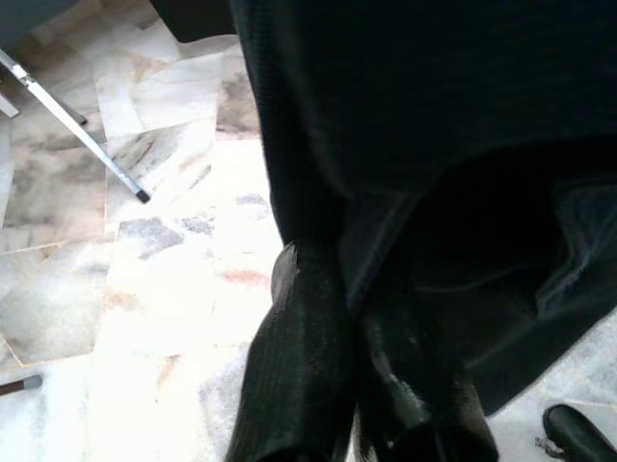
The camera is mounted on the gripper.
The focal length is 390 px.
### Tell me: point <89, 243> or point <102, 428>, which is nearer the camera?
Point <102, 428>

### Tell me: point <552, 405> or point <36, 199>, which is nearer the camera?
Point <552, 405>

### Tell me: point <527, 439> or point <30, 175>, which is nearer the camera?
Point <527, 439>

